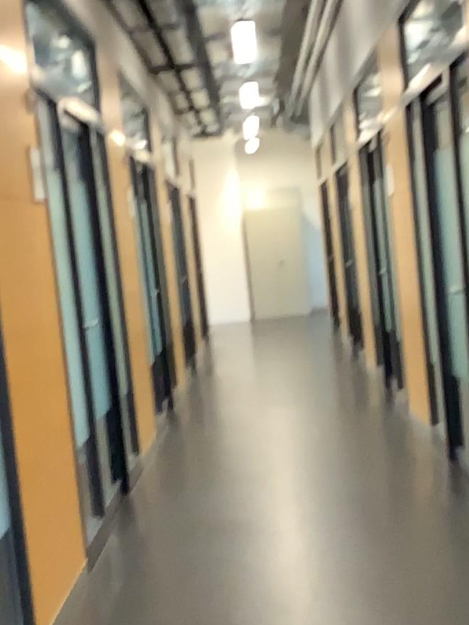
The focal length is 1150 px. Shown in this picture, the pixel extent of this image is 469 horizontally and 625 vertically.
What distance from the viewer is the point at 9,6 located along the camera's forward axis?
14.5 ft

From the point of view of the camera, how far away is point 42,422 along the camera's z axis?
413 cm

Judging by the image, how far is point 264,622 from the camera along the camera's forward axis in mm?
3974

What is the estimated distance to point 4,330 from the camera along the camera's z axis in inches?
152

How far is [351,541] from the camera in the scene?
4869 mm
